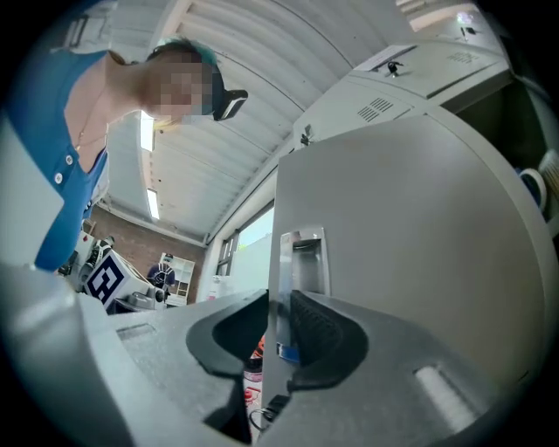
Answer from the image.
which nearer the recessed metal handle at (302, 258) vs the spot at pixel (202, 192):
the recessed metal handle at (302, 258)
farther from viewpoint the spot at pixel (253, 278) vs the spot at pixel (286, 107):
the spot at pixel (253, 278)
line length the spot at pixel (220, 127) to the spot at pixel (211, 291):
1.94 m
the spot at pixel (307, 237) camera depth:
0.12 m
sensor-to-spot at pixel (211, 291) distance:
1.08 m
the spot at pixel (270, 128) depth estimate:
1.49 m
